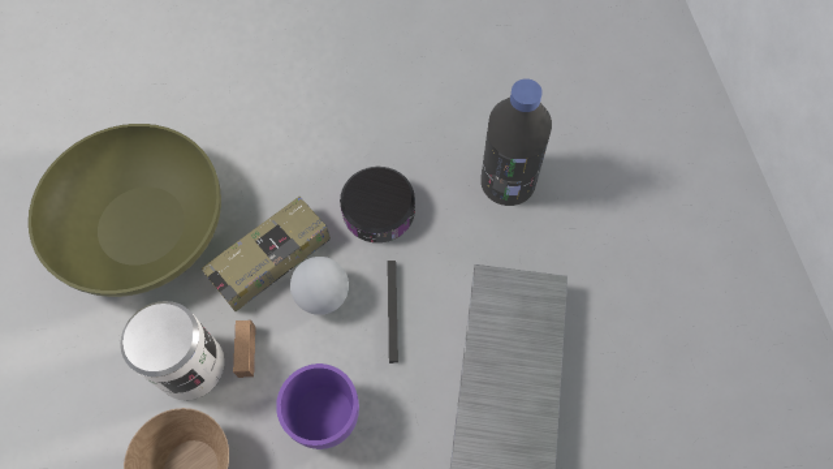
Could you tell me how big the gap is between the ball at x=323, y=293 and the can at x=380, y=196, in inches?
1.8 inches
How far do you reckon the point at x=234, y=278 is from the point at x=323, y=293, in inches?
4.1 inches
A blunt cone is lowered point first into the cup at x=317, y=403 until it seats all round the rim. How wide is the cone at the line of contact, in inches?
2.8 inches
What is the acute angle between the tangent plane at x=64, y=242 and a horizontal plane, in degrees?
38 degrees
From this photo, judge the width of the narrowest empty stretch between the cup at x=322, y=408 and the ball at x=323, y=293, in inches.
2.5 inches
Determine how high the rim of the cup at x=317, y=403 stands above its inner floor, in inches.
2.2 inches
